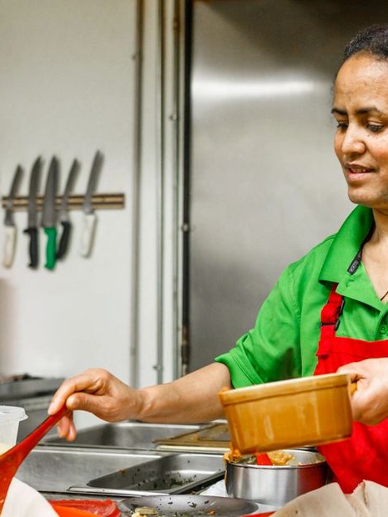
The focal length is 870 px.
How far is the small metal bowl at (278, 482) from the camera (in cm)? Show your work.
Endpoints: (225, 490), (331, 473)
Real size ≈ 16.4 cm
Size in the image = √((331 − 225)² + (490 − 473)²) = 107 px
Distance from the camera = focal length × real size ÷ size in the image = 870 × 16.4 ÷ 107 = 133.3 cm
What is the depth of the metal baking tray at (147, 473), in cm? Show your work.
Endpoints: (69, 487), (224, 476)
Real size ≈ 30.9 cm
Size in the image = √((224 − 69)² + (487 − 476)²) = 155 px
Distance from the camera = focal length × real size ÷ size in the image = 870 × 30.9 ÷ 155 = 173.4 cm
